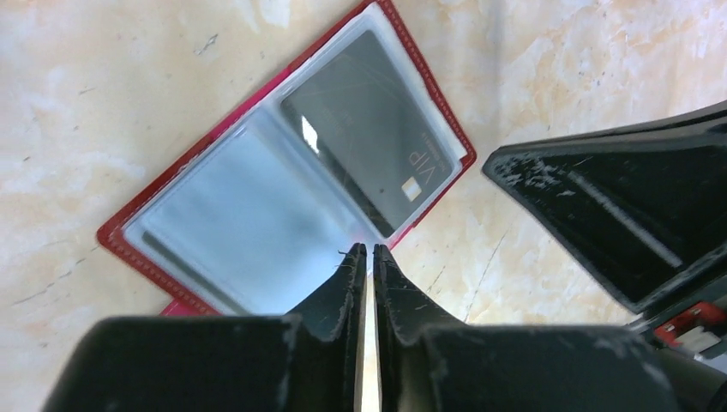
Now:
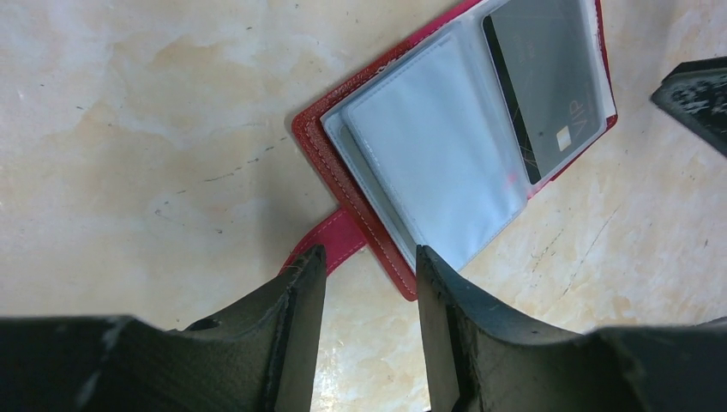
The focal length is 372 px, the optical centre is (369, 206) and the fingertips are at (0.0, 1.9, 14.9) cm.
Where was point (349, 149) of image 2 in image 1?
[159, 251]
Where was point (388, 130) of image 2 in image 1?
[195, 226]
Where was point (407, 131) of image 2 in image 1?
[218, 222]
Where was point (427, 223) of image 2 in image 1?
[262, 299]
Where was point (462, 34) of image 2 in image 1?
[261, 121]
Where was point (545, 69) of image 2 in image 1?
[369, 132]
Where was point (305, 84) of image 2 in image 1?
[105, 196]
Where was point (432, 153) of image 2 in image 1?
[253, 235]
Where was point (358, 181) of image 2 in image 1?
[176, 277]
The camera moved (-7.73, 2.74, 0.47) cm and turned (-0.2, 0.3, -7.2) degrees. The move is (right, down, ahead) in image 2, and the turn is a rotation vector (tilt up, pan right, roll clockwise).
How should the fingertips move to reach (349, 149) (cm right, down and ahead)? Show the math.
Same point in image 1: (159, 251)
Lens distortion: small
With the camera's turn undone = (159, 251) rotated by (0.2, -0.3, 7.2) degrees = (153, 223)
Disparity in x = 153 - 349 = -196 px
Pixels from centre = 153 - 369 = -216 px
Depth = (focal length * move right - pixels from centre * move ahead) / disparity = (372 * (-7.73) - (-216) * 0.47) / (-196) = (-2875.56 - (-101.52)) / (-196) = -2774.04 / (-196) = 14.2 cm
Right of the camera = (x - centre x) * depth / focal length = (349 - 369) * 14.2 / 372 = -0.8 cm
Down from the camera = (y - centre y) * depth / focal length = (149 - 206) * 14.2 / 372 = -2.2 cm
From the fingertips = (right, down, depth) - fingertips = (-0.8, -2.2, 14.2) - (0.0, 1.9, 14.9) = (-0.8, -4.1, -0.7) cm
Would the fingertips close on that exact spot? no
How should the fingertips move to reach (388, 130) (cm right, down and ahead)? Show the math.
Same point in image 1: (195, 226)
Lens distortion: small
With the camera's turn undone = (195, 226) rotated by (0.2, -0.3, 7.2) degrees = (192, 203)
Disparity in x = 192 - 388 = -196 px
Pixels from centre = 192 - 369 = -177 px
Depth = (focal length * move right - pixels from centre * move ahead) / disparity = (372 * (-7.73) - (-177) * 0.47) / (-196) = (-2875.56 - (-83.19)) / (-196) = -2792.37 / (-196) = 14.2 cm
Right of the camera = (x - centre x) * depth / focal length = (388 - 369) * 14.2 / 372 = 0.7 cm
Down from the camera = (y - centre y) * depth / focal length = (130 - 206) * 14.2 / 372 = -2.9 cm
From the fingertips = (right, down, depth) - fingertips = (0.7, -2.9, 14.2) - (0.0, 1.9, 14.9) = (0.7, -4.8, -0.7) cm
Would the fingertips close on that exact spot? no
